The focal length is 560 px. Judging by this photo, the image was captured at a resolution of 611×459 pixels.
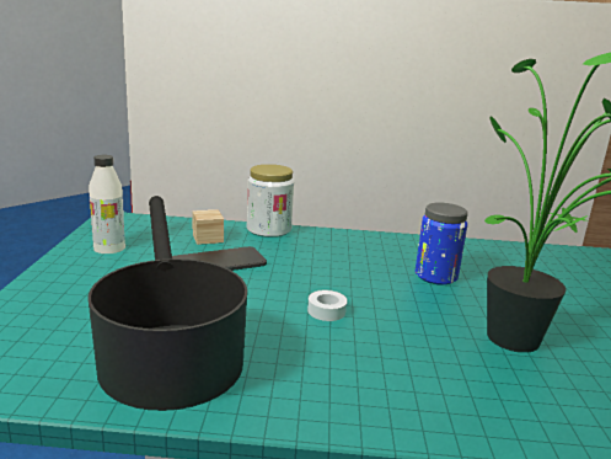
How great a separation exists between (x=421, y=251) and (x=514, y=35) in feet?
1.90

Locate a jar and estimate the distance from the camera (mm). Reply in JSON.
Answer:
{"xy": [441, 243], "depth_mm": 855}

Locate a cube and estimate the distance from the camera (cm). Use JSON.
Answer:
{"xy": [208, 227], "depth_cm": 97.0}

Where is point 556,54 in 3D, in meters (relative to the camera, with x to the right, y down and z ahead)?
(0.523, -0.364, 1.180)

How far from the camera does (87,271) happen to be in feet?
2.79

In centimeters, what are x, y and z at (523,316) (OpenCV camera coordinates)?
(26.5, 10.7, 68.8)

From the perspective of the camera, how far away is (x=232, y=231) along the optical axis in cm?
104.4

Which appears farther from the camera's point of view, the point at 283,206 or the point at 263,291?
the point at 283,206

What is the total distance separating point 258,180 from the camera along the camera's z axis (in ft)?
3.26

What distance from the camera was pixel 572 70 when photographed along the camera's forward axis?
1.19m

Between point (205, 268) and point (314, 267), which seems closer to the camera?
point (205, 268)

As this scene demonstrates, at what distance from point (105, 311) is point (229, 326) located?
165mm

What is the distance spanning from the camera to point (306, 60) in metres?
1.21

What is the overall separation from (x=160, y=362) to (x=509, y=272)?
45.9 cm

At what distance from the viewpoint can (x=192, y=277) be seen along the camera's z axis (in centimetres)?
69.1

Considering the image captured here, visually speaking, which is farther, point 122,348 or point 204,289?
point 204,289

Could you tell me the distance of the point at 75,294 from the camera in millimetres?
779

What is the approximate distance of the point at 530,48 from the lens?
117.8cm

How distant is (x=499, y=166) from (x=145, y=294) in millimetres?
890
